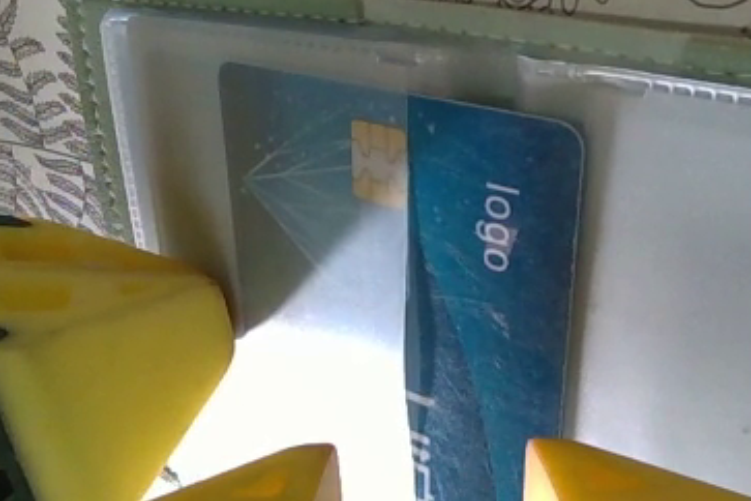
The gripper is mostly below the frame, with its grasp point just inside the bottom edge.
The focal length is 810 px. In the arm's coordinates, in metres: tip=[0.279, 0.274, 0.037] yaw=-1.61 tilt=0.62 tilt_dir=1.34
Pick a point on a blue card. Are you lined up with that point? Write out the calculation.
Blue card: at (493, 174)
Going straight down, the gripper lands at: (504, 410)
Gap right in the picture ≈ -0.001 m
Gap up in the picture ≈ 0.033 m
Picture right, in the arm's axes = (cos(yaw), sin(yaw)) = (cos(-1.61), sin(-1.61)) = (-0.039, -0.999)
Picture up, in the arm's axes = (-sin(yaw), cos(yaw)) = (0.999, -0.039)
Move = gap right * picture right + gap up * picture up = -0.001 * (-0.039, -0.999) + 0.033 * (0.999, -0.039) = (0.033, 0.000) m
New position = tip + move = (0.279, 0.274) + (0.033, 0.000) = (0.312, 0.274) m
Distance to move = sqrt(0.033^2 + 0.000^2) = 0.033 m
Lined up (within 0.02 m)? 0.033 >= 0.02, so no
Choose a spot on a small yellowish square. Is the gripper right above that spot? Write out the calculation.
Small yellowish square: at (379, 143)
Going straight down, the gripper lands at: (504, 410)
Gap right in the picture ≈ -0.017 m
Gap up in the picture ≈ 0.034 m
Picture right, in the arm's axes = (cos(yaw), sin(yaw)) = (cos(-1.61), sin(-1.61)) = (-0.039, -0.999)
Picture up, in the arm's axes = (-sin(yaw), cos(yaw)) = (0.999, -0.039)
Move = gap right * picture right + gap up * picture up = -0.017 * (-0.039, -0.999) + 0.034 * (0.999, -0.039) = (0.035, 0.016) m
New position = tip + move = (0.279, 0.274) + (0.035, 0.016) = (0.314, 0.290) m
Distance to move = sqrt(0.035^2 + 0.016^2) = 0.038 m
Lined up (within 0.02 m)? 0.038 >= 0.02, so no
